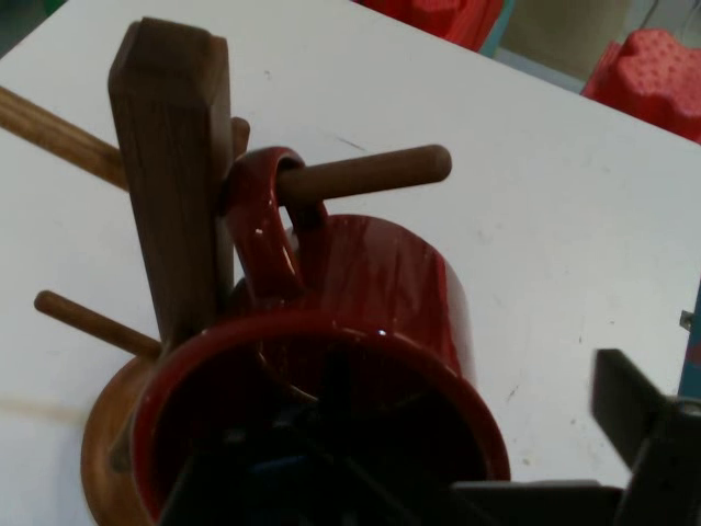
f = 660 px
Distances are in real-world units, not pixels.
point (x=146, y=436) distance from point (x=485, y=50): 98.9 cm.
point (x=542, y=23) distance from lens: 150.6 cm.
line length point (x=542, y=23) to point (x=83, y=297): 133.7 cm.
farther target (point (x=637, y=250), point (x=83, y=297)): Point (x=637, y=250).
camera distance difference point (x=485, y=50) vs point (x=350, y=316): 88.5 cm.
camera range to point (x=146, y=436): 17.2 cm.
